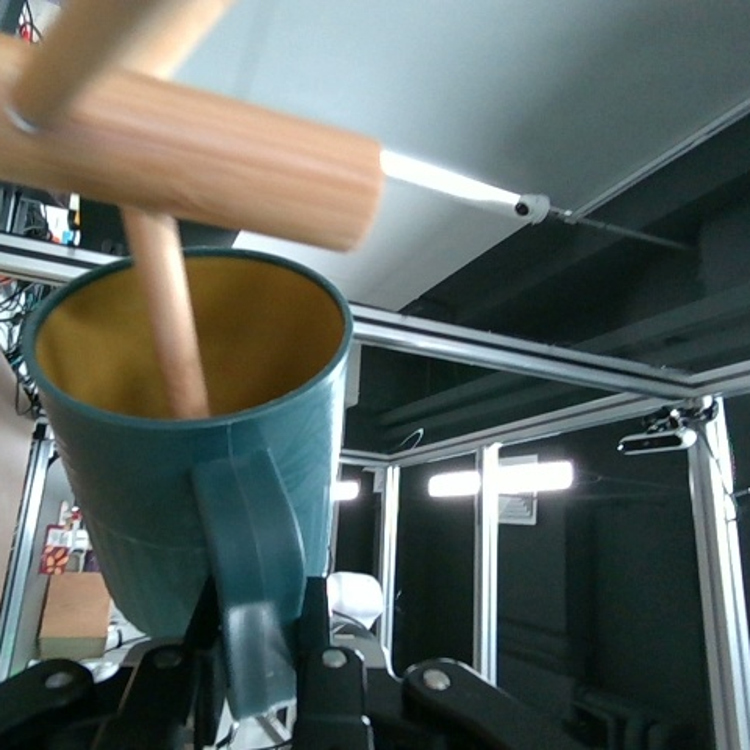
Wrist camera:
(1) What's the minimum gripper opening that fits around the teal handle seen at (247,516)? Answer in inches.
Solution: 0.7 inches.
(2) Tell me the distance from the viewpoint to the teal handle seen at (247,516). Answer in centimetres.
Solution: 12.7 centimetres.
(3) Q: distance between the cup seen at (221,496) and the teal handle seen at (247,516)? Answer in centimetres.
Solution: 0.7 centimetres.
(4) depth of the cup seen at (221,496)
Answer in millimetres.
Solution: 129 millimetres.
